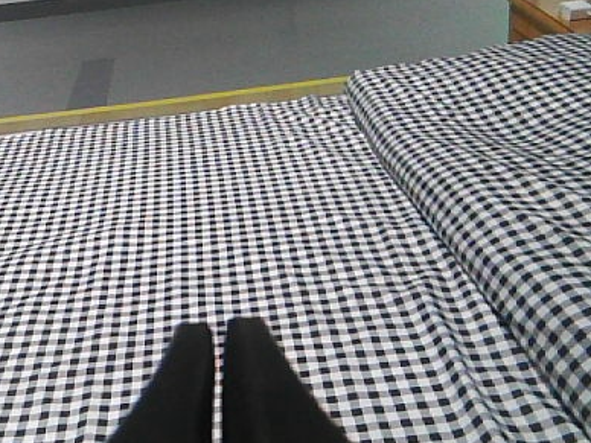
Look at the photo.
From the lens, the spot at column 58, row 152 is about 1.34 metres away.
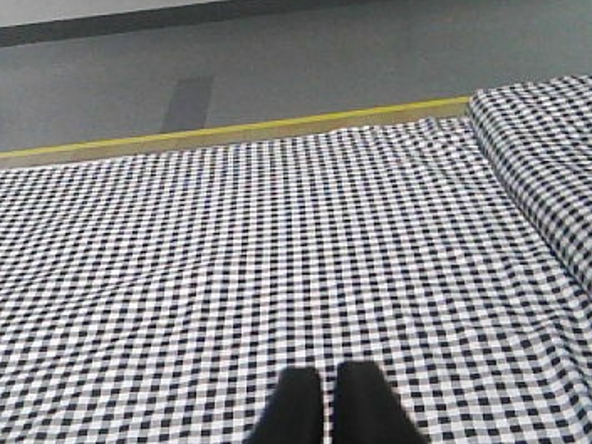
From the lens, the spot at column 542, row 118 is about 1.24 metres away.
